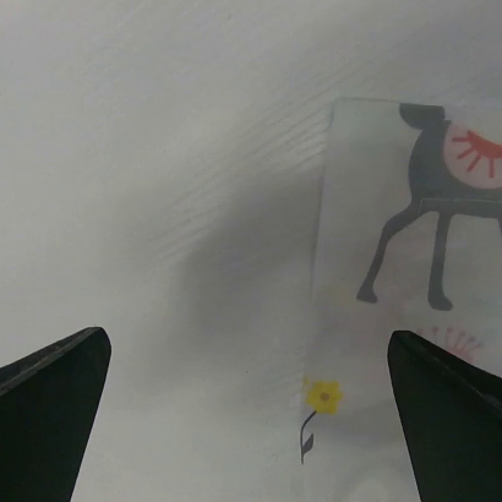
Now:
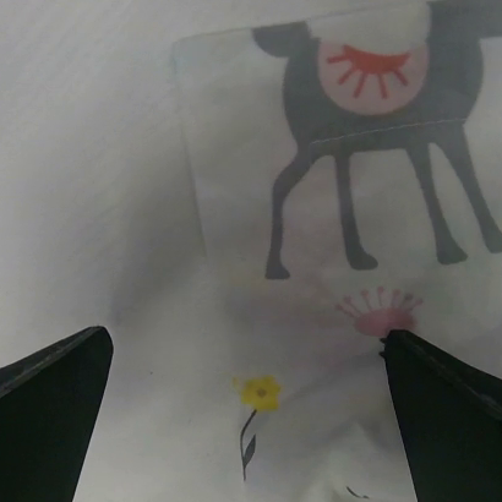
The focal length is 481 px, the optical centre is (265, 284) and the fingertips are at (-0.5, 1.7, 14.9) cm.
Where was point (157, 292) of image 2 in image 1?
[266, 292]
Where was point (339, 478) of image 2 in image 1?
[385, 492]
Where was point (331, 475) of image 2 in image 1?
[378, 486]
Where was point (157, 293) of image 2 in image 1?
[265, 293]
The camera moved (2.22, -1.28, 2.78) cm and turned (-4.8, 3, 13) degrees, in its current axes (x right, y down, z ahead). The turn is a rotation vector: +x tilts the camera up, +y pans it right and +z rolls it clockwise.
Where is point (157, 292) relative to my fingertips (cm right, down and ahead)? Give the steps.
In image 1: (266, 292)
Lens distortion: small
Corrected for the turn = (266, 292) rotated by (4.8, -3, -13) degrees = (238, 254)
Disparity in x = 238 - 157 = 81 px
Pixels from centre = 238 - 265 = -27 px
Depth = (focal length * move right - pixels from centre * move ahead) / disparity = (481 * 2.22 - (-27) * 2.78) / 81 = (1067.82 - (-75.06)) / 81 = 1142.88 / 81 = 14.1 cm
Right of the camera = (x - centre x) * depth / focal length = (157 - 265) * 14.1 / 481 = -3.2 cm
Down from the camera = (y - centre y) * depth / focal length = (292 - 284) * 14.1 / 481 = 0.2 cm
Offset = (right, down, depth) - fingertips = (-3.2, 0.2, 14.1) - (-0.5, 1.7, 14.9) = (-2.7, -1.5, -0.8) cm
Between the fingers? maybe
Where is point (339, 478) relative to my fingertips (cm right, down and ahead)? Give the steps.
In image 1: (385, 492)
Lens distortion: small
Corrected for the turn = (385, 492) rotated by (4.8, -3, -13) degrees = (393, 416)
Disparity in y = 416 - 478 = -62 px
Pixels from centre = 416 - 284 = 132 px
Depth = (focal length * move down - pixels from centre * move ahead) / disparity = (481 * (-1.28) - 132 * 2.78) / (-62) = (-615.68 - 366.96) / (-62) = -982.64 / (-62) = 15.8 cm
Right of the camera = (x - centre x) * depth / focal length = (339 - 265) * 15.8 / 481 = 2.4 cm
Down from the camera = (y - centre y) * depth / focal length = (478 - 284) * 15.8 / 481 = 6.4 cm
Offset = (right, down, depth) - fingertips = (2.4, 6.4, 15.8) - (-0.5, 1.7, 14.9) = (2.9, 4.7, 0.9) cm
Between the fingers? no
